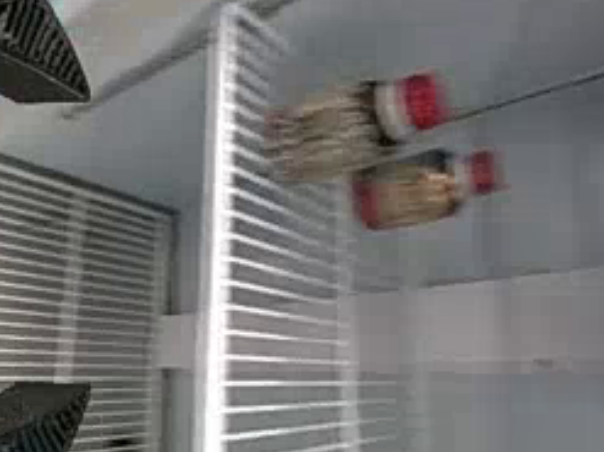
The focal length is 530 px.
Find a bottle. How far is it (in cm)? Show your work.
Location: (336, 133)
Opposite edges: (267, 158), (438, 92)
Apparent size = sqrt((438 - 267)**2 + (158 - 92)**2) = 183 px
Real size ~ 13.3 cm
Distance = focal length * real size / apparent size = 530 * 13.3 / 183 = 38.5 cm
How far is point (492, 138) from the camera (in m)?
0.614
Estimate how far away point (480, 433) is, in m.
0.566
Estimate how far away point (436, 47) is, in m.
0.488
